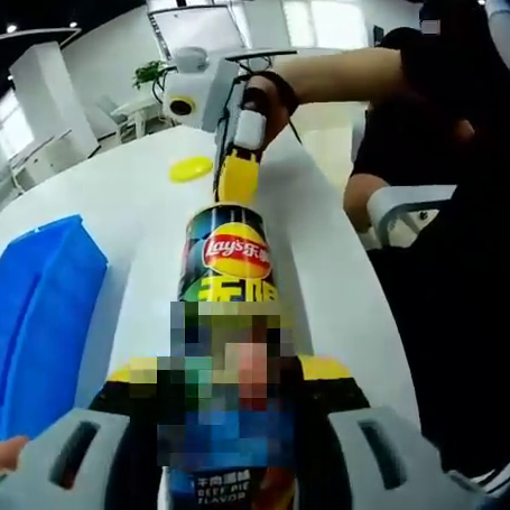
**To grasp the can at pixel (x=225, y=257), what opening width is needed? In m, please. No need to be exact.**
0.05

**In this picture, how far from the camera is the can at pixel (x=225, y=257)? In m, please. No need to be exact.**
0.13

